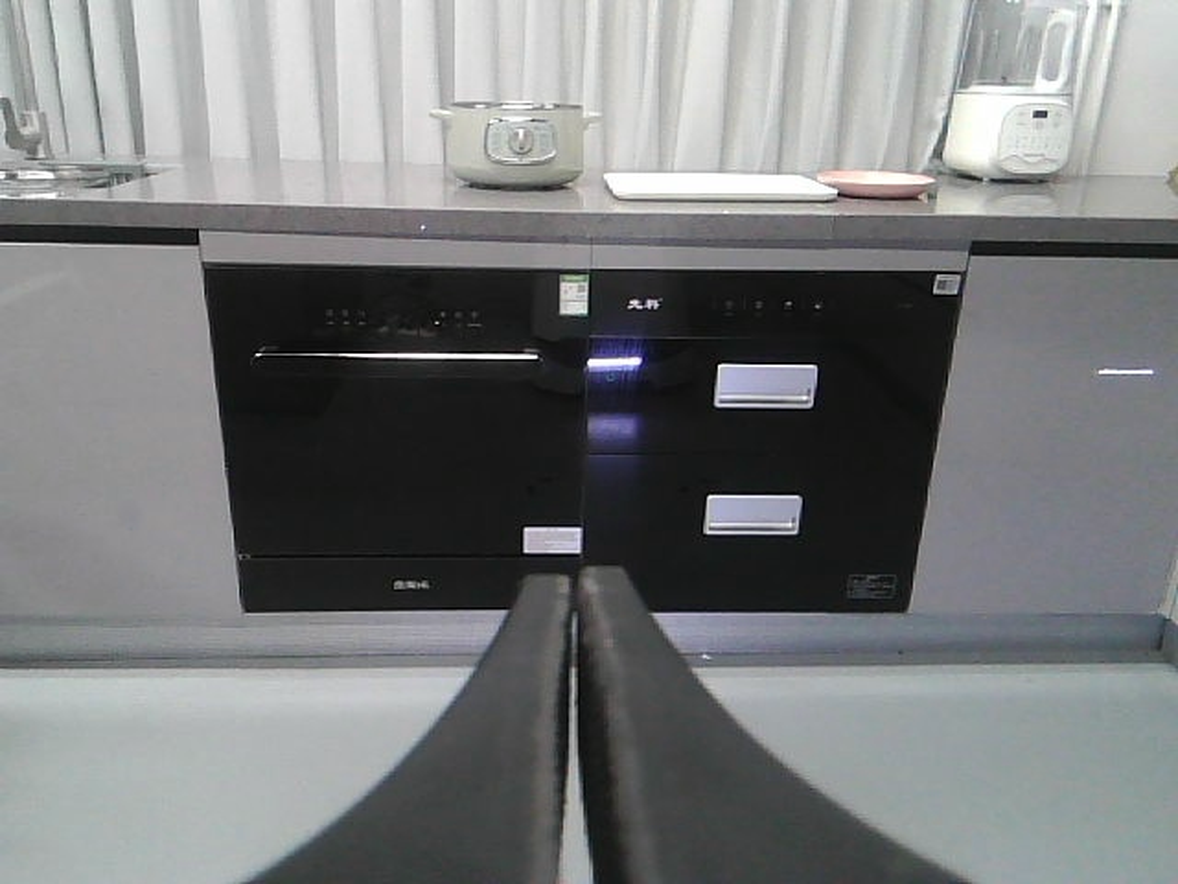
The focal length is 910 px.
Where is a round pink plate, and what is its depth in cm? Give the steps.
Pixel: (877, 185)
Edges: (823, 182), (933, 187)
Span in the image = sqrt((933 - 823)**2 + (187 - 182)**2) = 110 px
True span ~ 17.9 cm
Distance = focal length * true span / span in the image = 910 * 17.9 / 110 = 148.1 cm
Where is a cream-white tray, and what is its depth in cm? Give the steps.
Pixel: (718, 186)
Edges: (608, 187), (834, 187)
Span in the image = 834 - 608 = 226 px
True span ~ 39.0 cm
Distance = focal length * true span / span in the image = 910 * 39.0 / 226 = 157.0 cm
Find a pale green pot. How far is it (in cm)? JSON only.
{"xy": [516, 142], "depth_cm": 151.0}
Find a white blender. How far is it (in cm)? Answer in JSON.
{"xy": [1009, 93], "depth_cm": 175.0}
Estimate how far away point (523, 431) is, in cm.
149.9
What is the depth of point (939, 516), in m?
1.584
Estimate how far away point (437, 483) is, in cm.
152.6
